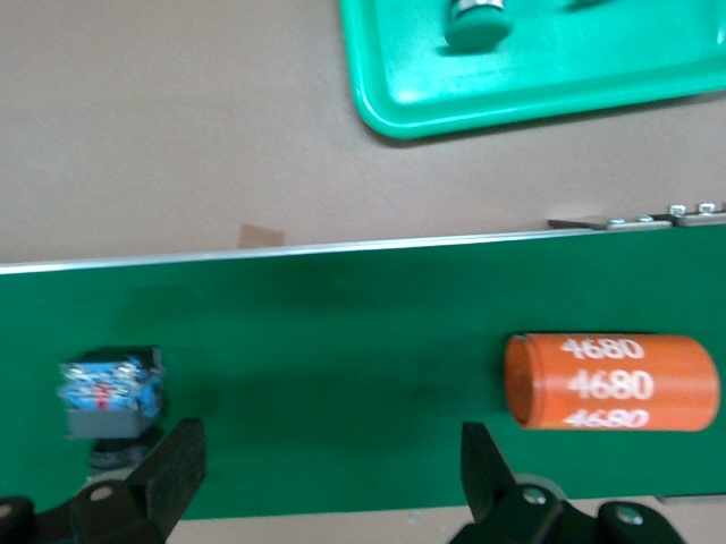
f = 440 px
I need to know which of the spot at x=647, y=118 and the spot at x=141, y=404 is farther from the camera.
The spot at x=647, y=118
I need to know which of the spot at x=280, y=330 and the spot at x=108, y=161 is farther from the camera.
The spot at x=108, y=161
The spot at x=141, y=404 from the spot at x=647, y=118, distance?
334 mm
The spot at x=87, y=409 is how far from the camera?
205 mm
